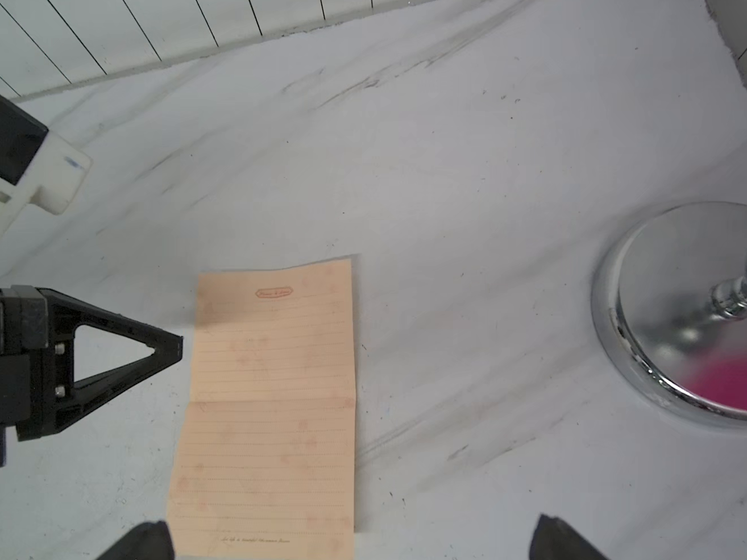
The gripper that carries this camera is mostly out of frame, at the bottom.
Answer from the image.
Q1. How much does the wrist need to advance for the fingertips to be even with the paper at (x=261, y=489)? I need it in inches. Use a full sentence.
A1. Depth-wise, along the approach, the paper at (x=261, y=489) lies in front of the fingers by 5.7 in.

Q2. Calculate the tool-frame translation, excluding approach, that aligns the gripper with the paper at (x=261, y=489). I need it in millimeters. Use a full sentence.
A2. To line the gripper up with the paper at (x=261, y=489) in its own frame, it should move 68 mm to the left and 146 mm down.

